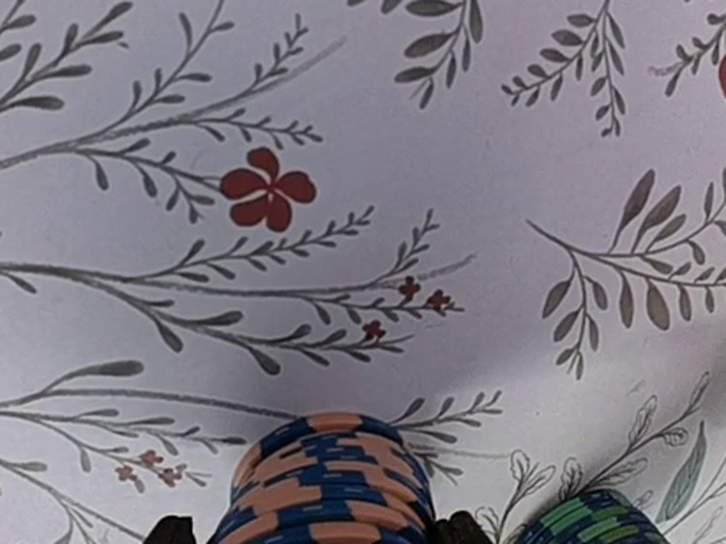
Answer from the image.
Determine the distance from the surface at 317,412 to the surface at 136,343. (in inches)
1.4 inches
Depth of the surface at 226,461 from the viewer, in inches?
4.4 inches
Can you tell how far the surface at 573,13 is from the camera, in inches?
4.0 inches
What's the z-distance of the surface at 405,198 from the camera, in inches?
4.1 inches
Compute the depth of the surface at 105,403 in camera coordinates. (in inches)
4.0 inches
